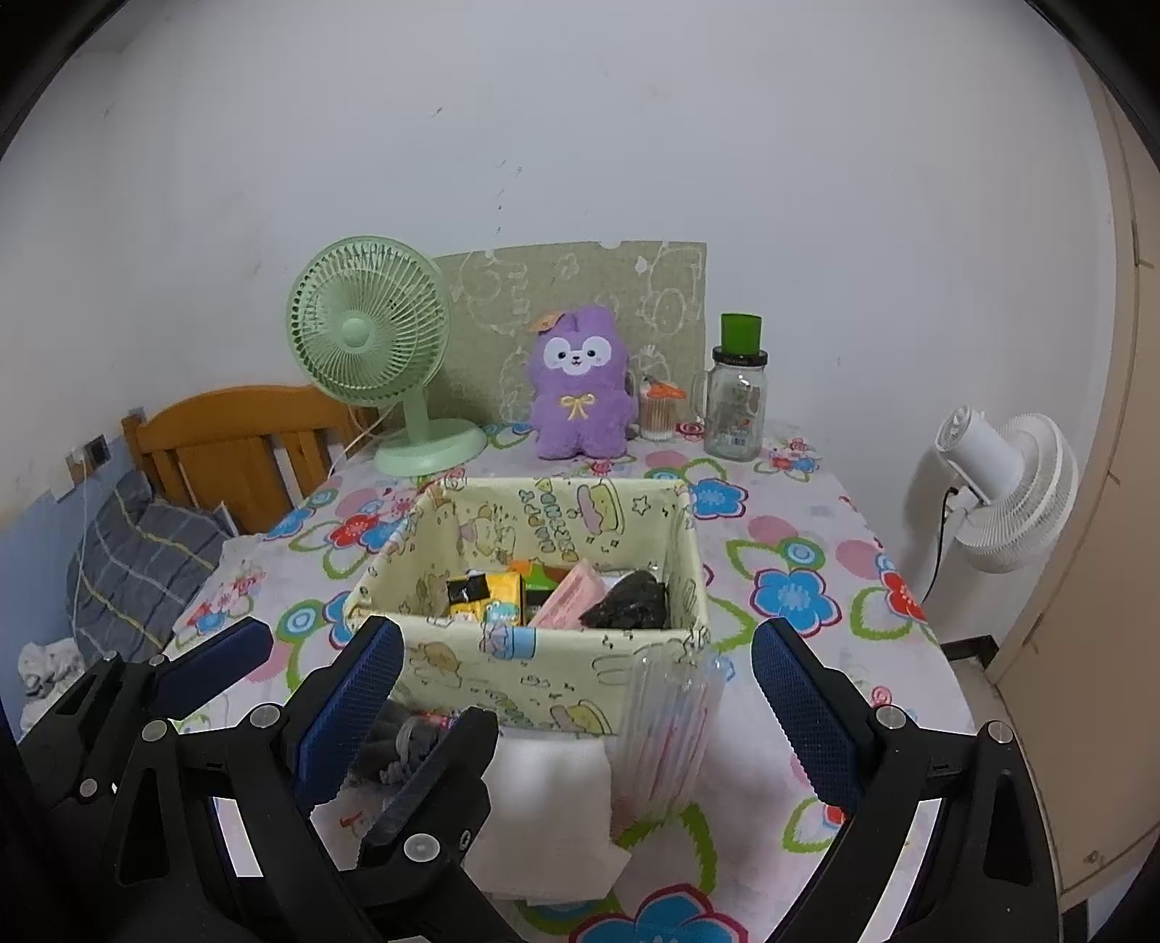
Q: Where would you grab the green desk fan, its right or left side, to pull it in toward the middle of the image?
A: right
Q: Interpolating halfway from the green desk fan toward the purple plush toy, is the new point to the left or right of where you started?
A: right
